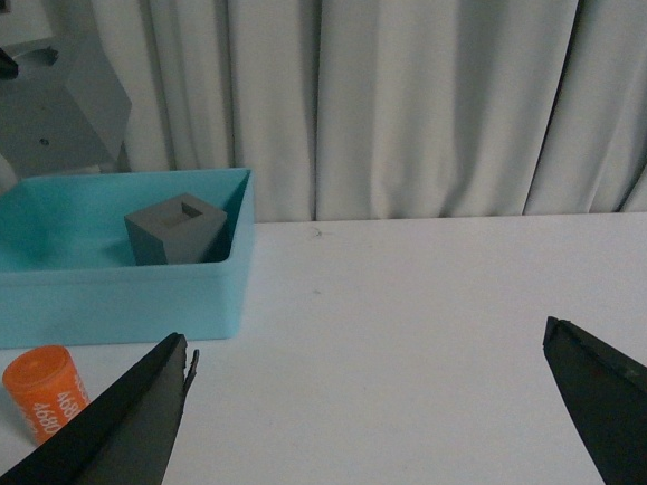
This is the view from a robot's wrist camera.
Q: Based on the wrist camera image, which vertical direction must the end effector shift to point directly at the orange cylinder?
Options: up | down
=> down
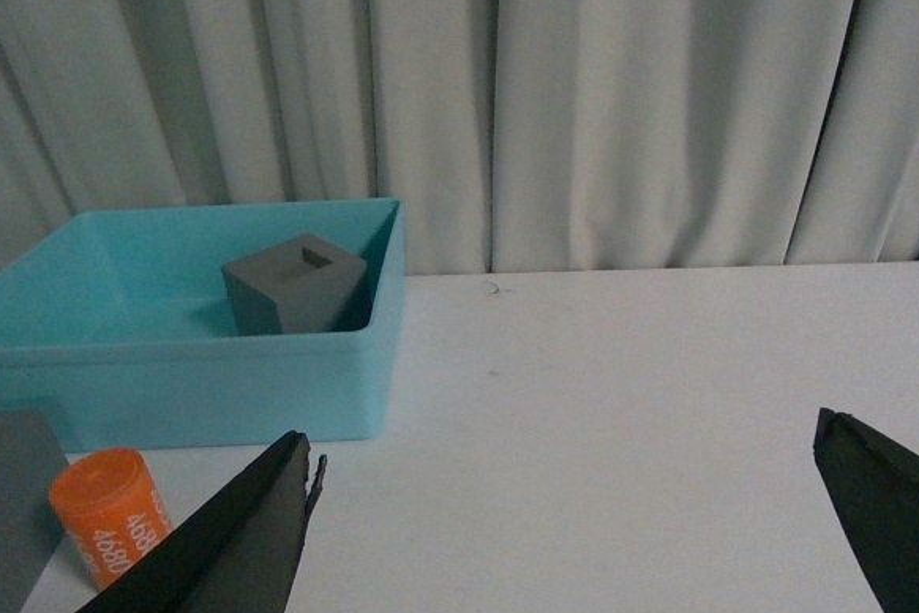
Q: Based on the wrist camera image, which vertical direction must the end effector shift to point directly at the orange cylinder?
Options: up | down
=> down
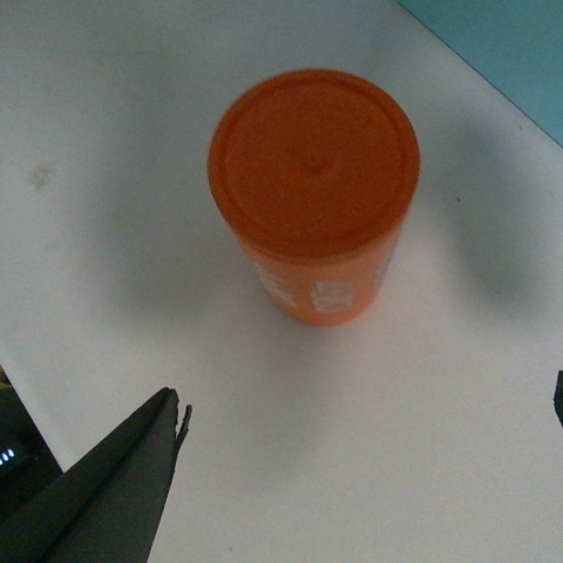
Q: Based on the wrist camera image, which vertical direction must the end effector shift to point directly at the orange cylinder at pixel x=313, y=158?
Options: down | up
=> up
